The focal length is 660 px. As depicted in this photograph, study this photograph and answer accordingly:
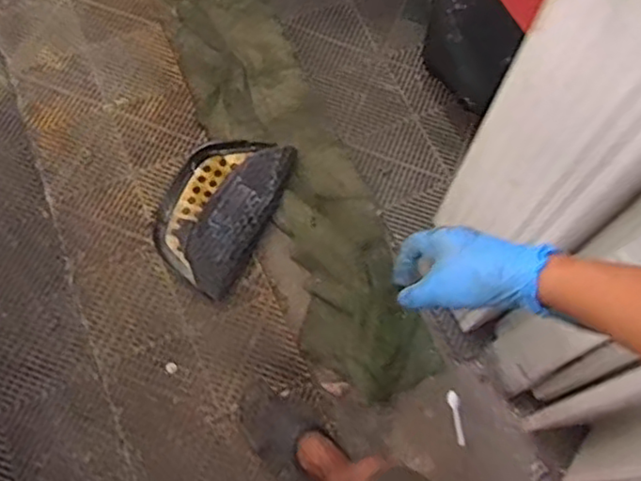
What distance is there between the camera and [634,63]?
2.166 ft

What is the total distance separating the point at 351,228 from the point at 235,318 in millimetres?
341

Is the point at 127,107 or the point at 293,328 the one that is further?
the point at 127,107

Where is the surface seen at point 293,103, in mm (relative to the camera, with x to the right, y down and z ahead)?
(-68, -346, 1671)

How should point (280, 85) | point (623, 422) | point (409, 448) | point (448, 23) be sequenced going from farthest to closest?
point (280, 85), point (448, 23), point (409, 448), point (623, 422)

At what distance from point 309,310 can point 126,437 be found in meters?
0.46

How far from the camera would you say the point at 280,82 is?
5.595ft

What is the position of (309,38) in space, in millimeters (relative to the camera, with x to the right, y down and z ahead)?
(-29, -538, 1762)

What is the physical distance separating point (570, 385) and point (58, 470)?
101.1cm

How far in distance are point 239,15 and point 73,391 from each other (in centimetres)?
105.2

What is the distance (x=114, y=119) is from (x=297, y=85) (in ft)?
1.53

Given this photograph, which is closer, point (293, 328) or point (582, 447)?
point (582, 447)

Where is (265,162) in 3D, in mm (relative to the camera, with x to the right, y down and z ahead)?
(-131, -186, 1567)

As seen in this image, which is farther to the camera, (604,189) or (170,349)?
(170,349)

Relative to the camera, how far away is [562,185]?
0.84 meters

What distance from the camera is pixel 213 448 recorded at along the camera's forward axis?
1.34m

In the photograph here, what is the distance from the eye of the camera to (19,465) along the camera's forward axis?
51.63 inches

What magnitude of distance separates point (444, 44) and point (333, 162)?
0.38 meters

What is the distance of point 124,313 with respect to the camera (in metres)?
1.45

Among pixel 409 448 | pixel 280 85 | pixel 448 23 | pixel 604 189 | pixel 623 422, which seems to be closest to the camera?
pixel 604 189

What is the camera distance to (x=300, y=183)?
5.109 feet

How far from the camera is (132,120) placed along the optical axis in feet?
5.38

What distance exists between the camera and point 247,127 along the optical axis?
1637 millimetres
